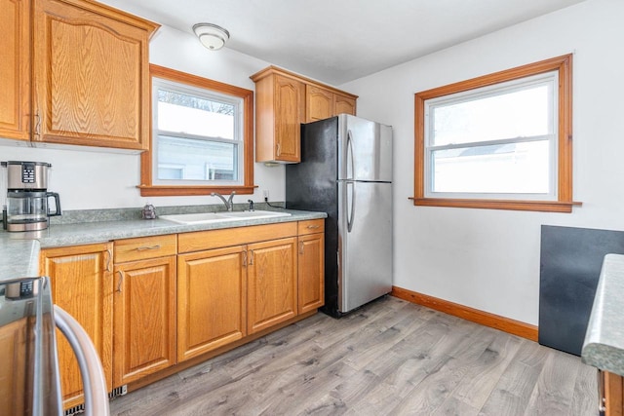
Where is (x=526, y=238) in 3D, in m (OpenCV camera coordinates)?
(1.68, 0.24, 2.41)

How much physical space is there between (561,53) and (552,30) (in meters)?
0.19

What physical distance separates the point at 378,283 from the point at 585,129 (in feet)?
6.62

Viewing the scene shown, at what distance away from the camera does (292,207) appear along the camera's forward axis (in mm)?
3189

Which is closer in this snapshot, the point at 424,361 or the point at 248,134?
the point at 424,361

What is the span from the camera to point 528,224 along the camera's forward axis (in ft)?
7.84

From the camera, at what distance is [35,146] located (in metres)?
1.83

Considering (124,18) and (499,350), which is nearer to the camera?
(124,18)

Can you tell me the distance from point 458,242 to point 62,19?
126 inches

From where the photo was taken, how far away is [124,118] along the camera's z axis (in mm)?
1903

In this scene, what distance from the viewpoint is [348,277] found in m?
2.73

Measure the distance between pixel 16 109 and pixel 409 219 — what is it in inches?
119

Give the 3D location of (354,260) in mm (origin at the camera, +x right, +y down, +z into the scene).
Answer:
(385, 478, 2779)

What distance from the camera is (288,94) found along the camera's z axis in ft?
9.41

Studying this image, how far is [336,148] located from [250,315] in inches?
60.5

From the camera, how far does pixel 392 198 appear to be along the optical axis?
10.6 ft

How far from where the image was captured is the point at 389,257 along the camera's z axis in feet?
10.4

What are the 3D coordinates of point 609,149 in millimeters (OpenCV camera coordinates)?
(1986, -390, 2043)

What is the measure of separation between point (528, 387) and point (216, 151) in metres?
2.86

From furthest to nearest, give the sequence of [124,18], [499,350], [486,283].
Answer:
[486,283] → [499,350] → [124,18]

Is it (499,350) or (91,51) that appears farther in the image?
(499,350)

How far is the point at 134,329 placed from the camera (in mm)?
1729

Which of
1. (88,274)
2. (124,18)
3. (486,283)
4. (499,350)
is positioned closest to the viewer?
(88,274)
